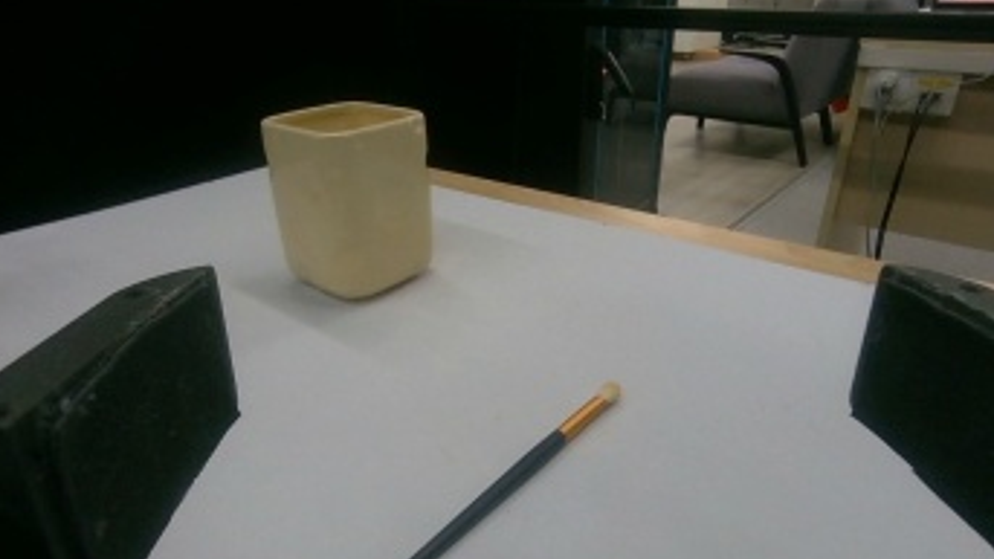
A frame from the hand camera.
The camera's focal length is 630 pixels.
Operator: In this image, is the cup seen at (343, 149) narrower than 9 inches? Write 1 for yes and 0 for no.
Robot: 1
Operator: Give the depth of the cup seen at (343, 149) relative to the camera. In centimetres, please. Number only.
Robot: 36.1
